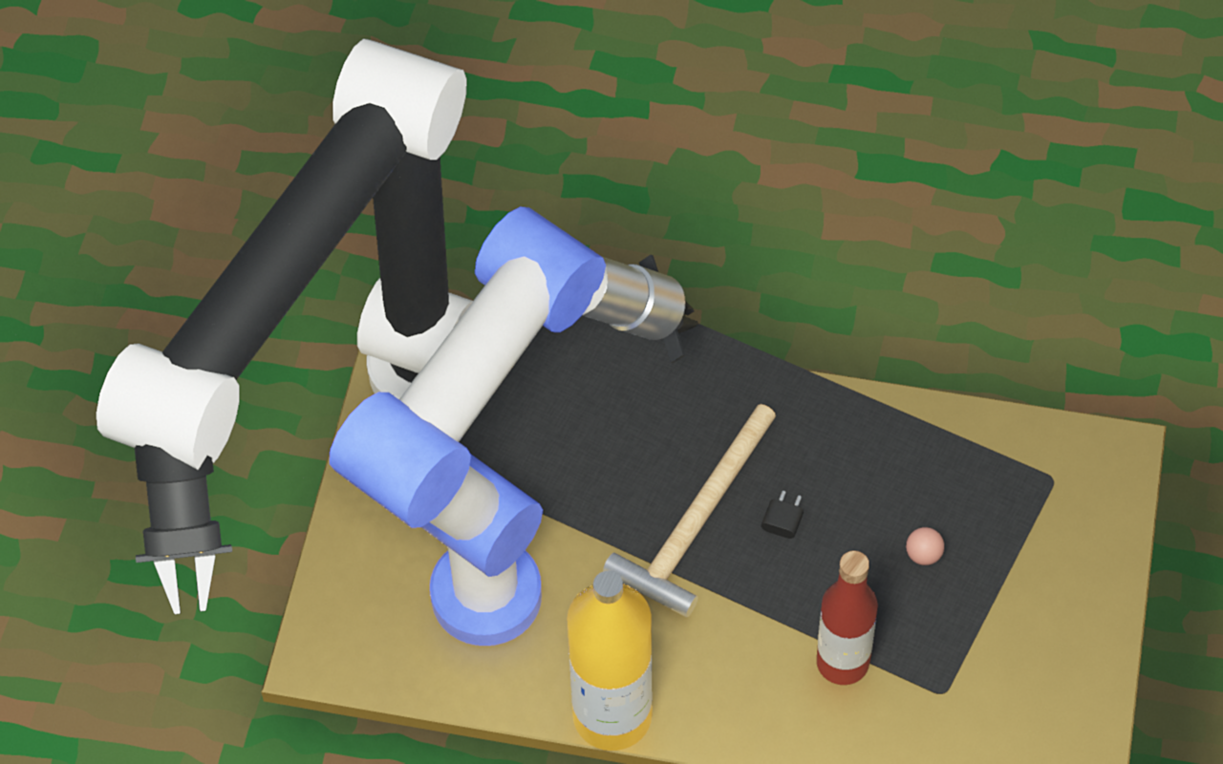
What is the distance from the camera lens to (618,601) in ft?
9.792

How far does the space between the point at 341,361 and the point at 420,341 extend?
1087mm

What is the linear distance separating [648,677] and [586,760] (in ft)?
3.179

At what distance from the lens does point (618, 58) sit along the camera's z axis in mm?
4714

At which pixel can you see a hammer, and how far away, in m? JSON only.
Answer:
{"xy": [692, 523], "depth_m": 3.336}

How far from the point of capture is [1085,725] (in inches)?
126.94

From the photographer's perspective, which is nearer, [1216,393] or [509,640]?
[509,640]

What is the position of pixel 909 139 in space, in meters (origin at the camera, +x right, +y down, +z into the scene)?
(0.472, -0.384, 4.620)

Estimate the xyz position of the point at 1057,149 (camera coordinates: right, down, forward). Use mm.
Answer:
(705, -368, 4606)

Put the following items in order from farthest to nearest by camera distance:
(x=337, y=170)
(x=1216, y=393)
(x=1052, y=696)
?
(x=1216, y=393), (x=1052, y=696), (x=337, y=170)

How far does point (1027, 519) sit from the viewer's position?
3.361m

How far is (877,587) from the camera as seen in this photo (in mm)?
3317

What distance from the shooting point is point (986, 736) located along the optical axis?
10.560 feet

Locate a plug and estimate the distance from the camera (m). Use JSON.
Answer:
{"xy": [783, 518], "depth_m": 3.342}

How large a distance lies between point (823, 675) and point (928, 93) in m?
1.641

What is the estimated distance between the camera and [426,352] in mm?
3347

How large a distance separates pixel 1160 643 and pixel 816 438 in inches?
37.54

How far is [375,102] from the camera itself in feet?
9.902

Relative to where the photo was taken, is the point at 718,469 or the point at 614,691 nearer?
the point at 614,691
